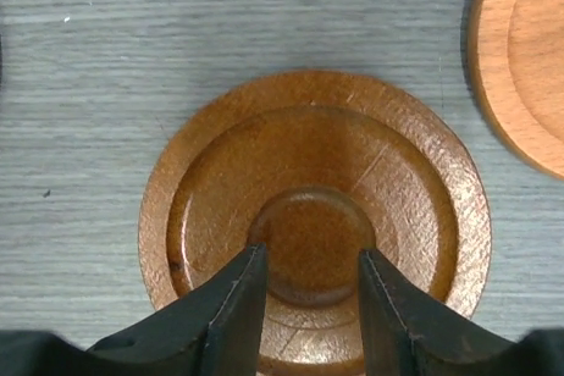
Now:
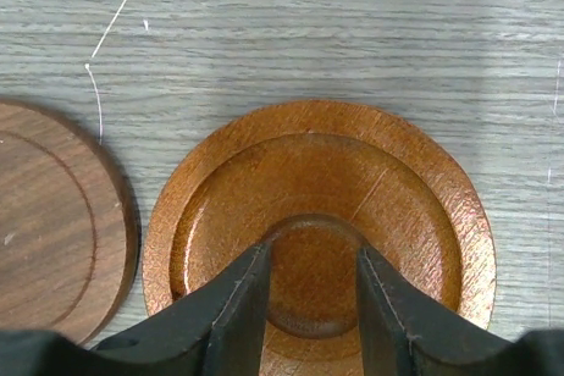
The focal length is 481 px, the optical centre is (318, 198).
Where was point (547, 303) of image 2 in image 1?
[439, 81]
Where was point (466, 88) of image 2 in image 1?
out of view
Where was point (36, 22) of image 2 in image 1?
out of view
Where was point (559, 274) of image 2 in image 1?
[450, 48]
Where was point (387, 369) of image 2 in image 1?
on the gripper
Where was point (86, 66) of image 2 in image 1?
out of view
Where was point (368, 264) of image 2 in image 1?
on the gripper
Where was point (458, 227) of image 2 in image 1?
moved
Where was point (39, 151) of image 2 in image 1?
out of view
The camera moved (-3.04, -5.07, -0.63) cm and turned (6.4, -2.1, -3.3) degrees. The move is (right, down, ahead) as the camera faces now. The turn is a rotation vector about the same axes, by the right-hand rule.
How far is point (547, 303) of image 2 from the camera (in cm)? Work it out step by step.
In image 1: (439, 81)
Lens distortion: small
Without the rotation = (439, 81) rotated by (-6.4, 2.1, 3.3) degrees = (460, 143)
Disparity in y = 143 - 303 = -160 px
Pixels from centre = 143 - 198 = -55 px
Depth = (focal length * move down - pixels from centre * move ahead) / disparity = (481 * (-5.07) - (-55) * (-0.63)) / (-160) = (-2438.67 - 34.65) / (-160) = -2473.32 / (-160) = 15.5 cm
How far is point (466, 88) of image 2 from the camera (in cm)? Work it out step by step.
In image 1: out of view, so can't triangulate
Depth by eye ≈ 14.8 cm
